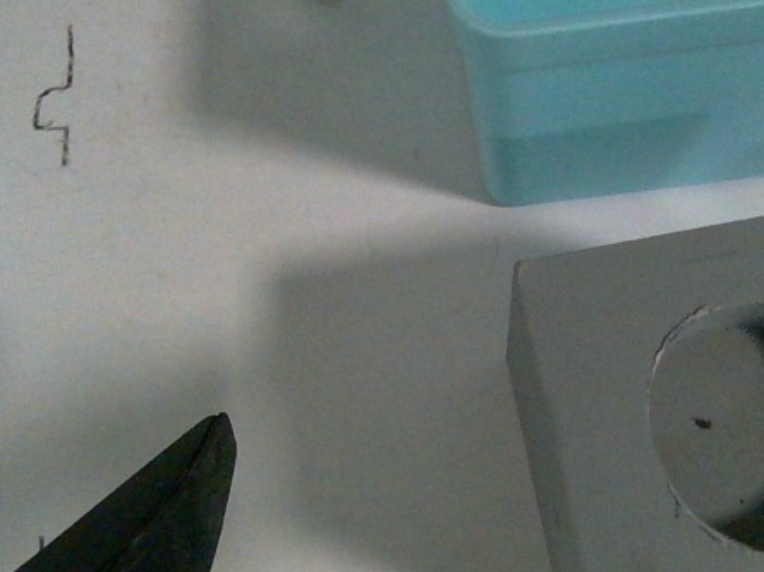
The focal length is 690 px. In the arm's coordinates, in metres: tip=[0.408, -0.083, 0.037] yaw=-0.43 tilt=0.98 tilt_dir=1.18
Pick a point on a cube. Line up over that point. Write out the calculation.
Cube: at (610, 337)
Going straight down, the gripper lands at: (482, 522)
Offset right in the picture ≈ 0.026 m
Offset up in the picture ≈ 0.027 m
Picture right, in the arm's axes = (cos(yaw), sin(yaw)) = (cos(-0.43), sin(-0.43)) = (0.909, -0.417)
Picture up, in the arm's axes = (-sin(yaw), cos(yaw)) = (0.417, 0.909)
Move = offset right × picture right + offset up × picture up = 0.026 × (0.909, -0.417) + 0.027 × (0.417, 0.909) = (0.035, 0.014) m
Goal = tip + move = (0.408, -0.083) + (0.035, 0.014) = (0.443, -0.069) m
Length of the move = √(0.035² + 0.014²) = 0.038 m
Lined up to begin with (within 0.02 m)? 0.038 ≥ 0.02, so no
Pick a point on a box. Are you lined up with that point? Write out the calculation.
Box: at (713, 95)
Going straight down, the gripper lands at: (482, 522)
Offset right in the picture ≈ 0.063 m
Offset up in the picture ≈ 0.100 m
Picture right, in the arm's axes = (cos(yaw), sin(yaw)) = (cos(-0.43), sin(-0.43)) = (0.909, -0.417)
Picture up, in the arm's axes = (-sin(yaw), cos(yaw)) = (0.417, 0.909)
Move = offset right × picture right + offset up × picture up = 0.063 × (0.909, -0.417) + 0.100 × (0.417, 0.909) = (0.099, 0.065) m
Goal = tip + move = (0.408, -0.083) + (0.099, 0.065) = (0.507, -0.018) m
Length of the move = √(0.099² + 0.065²) = 0.118 m
Lined up (within 0.02 m)? 0.118 ≥ 0.02, so no
